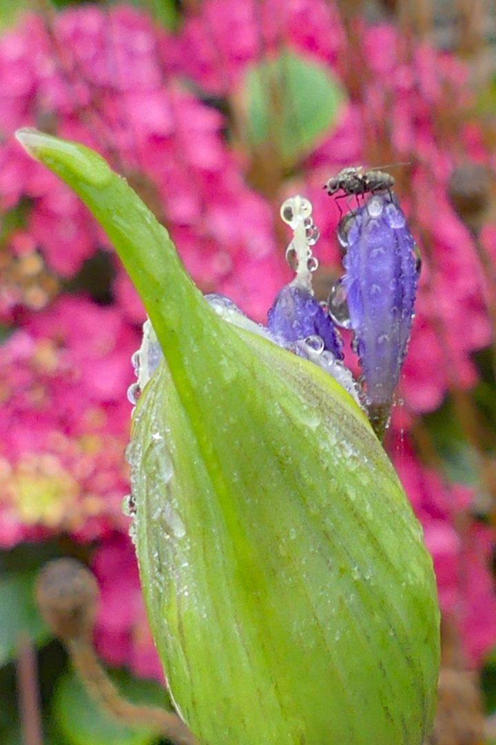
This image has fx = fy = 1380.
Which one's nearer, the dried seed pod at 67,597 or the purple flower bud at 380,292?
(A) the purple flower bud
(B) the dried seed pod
A
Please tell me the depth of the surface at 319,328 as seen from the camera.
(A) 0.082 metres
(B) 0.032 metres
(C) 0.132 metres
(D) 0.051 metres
C
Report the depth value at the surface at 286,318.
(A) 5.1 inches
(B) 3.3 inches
A
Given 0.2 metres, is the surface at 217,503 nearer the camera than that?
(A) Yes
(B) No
A
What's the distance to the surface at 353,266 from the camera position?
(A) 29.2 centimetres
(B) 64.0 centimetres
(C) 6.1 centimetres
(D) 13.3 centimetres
D
